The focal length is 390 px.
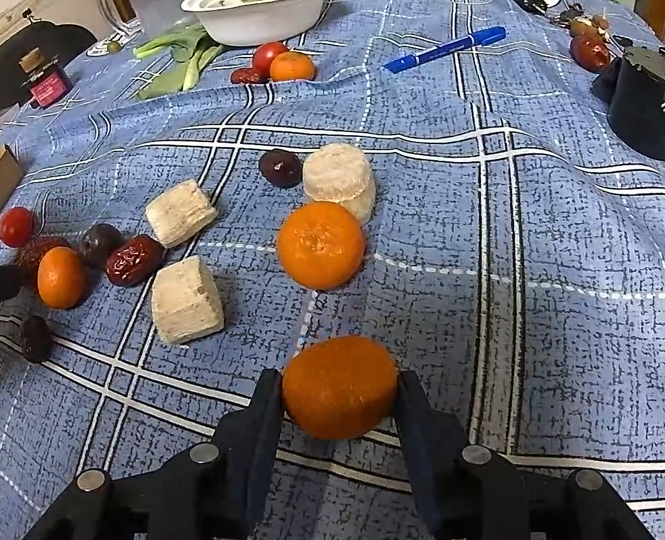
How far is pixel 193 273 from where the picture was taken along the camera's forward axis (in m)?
0.138

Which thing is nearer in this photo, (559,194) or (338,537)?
(338,537)

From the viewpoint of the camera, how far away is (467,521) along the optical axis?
60 mm

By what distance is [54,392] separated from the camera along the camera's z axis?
5.90 inches

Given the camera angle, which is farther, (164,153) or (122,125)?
(122,125)

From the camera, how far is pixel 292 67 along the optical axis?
243 millimetres

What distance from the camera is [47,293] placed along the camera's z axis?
6.42 inches

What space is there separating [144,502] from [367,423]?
6.4cm

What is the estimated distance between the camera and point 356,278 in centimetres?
15.7

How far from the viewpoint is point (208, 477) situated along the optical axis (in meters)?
0.069

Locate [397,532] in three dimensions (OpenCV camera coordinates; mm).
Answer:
(21, 84, 101)

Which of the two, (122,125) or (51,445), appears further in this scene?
(122,125)

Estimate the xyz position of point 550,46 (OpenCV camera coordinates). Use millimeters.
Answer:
(186, -194, 251)

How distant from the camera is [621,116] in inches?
6.75

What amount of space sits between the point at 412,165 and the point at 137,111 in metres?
0.235

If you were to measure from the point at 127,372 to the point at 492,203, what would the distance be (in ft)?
0.609

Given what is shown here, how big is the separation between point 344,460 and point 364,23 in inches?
14.06

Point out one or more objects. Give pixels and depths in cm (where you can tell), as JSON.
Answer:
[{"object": "white bowl", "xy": [260, 8], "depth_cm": 26.3}, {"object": "mandarin", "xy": [282, 63], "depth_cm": 24.4}, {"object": "black pouch", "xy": [652, 99]}, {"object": "blue pen", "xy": [445, 47], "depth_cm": 25.6}]
